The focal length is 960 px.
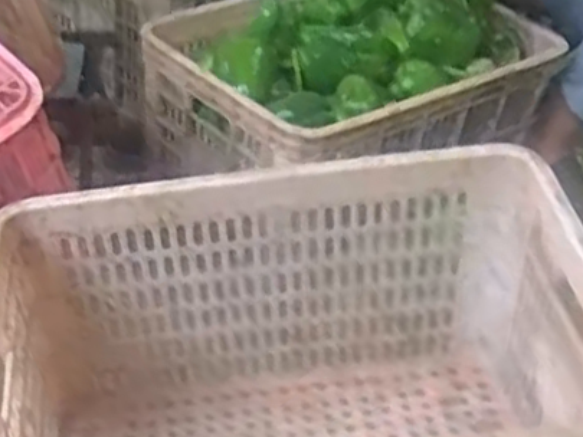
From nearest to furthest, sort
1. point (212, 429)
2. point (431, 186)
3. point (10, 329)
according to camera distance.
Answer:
point (10, 329) → point (431, 186) → point (212, 429)

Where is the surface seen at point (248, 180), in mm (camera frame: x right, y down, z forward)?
(-45, -37, 976)

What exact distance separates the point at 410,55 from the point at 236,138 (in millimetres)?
300

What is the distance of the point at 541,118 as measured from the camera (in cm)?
181.7

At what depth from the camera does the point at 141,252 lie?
1.01 m

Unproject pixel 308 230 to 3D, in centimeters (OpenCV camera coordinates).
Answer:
(1.7, 1.5, 104.3)

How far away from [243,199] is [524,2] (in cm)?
107.5

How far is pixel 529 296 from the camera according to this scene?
1.02 metres

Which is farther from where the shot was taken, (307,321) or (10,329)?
(307,321)

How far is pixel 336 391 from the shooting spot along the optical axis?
1173mm

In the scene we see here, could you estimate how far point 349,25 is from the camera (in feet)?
4.91

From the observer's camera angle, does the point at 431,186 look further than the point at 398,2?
No

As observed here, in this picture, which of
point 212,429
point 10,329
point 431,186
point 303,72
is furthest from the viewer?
point 303,72

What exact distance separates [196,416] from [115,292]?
7.83 inches

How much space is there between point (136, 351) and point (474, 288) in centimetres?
41.0

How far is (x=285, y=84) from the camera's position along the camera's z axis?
146.6 centimetres

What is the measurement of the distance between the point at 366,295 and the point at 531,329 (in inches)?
7.45

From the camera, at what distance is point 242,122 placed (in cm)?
136.7

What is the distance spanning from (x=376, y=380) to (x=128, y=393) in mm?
307

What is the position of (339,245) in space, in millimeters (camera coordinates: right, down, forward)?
(50, 31, 1066)

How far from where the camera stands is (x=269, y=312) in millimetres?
1121

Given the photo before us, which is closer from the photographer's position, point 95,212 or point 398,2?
point 95,212

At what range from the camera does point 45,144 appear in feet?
3.30
